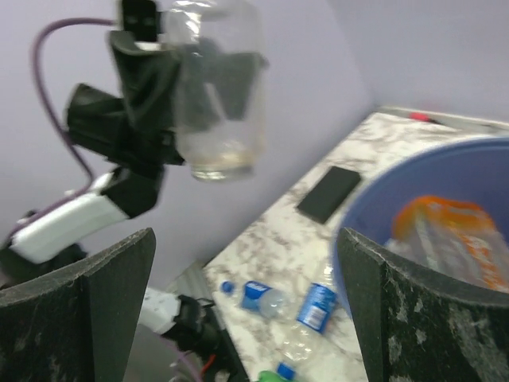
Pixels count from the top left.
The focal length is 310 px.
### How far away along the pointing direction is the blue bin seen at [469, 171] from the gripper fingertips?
about 0.158 m

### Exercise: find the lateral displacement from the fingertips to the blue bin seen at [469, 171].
0.244 m right

